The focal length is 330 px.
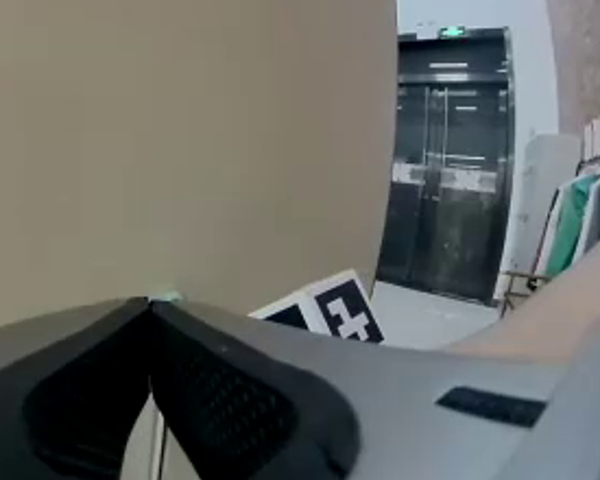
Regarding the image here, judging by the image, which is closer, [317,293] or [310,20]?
[317,293]

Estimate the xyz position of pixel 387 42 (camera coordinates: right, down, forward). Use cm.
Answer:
(23.0, -42.5, 70.4)

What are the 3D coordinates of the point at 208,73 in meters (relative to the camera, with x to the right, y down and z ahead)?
(-0.086, -0.172, 0.305)

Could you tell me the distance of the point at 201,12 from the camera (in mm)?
276

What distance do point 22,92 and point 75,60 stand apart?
0.172 feet

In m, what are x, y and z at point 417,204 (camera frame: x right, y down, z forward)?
(1.678, -0.451, 5.006)

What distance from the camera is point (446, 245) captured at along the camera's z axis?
5007 millimetres

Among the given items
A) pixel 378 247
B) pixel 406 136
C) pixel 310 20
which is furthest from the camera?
pixel 406 136

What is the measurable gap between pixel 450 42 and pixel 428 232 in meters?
2.615

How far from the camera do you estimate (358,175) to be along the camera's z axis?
0.665m

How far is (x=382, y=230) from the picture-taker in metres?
0.840

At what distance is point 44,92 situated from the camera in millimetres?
174

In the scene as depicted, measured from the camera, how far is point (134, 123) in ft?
0.818

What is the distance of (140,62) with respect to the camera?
0.236 metres

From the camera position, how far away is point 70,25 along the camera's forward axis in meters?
0.172

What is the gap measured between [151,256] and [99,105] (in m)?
0.157

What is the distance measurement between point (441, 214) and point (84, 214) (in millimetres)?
5187

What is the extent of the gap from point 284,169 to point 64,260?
30.8 centimetres

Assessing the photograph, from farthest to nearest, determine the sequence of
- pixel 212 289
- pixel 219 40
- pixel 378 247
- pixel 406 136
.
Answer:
1. pixel 406 136
2. pixel 378 247
3. pixel 212 289
4. pixel 219 40

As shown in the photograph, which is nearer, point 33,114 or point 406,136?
point 33,114

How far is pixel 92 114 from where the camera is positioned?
0.214 metres

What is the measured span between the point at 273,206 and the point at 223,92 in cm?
17.3

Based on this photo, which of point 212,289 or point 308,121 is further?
point 308,121
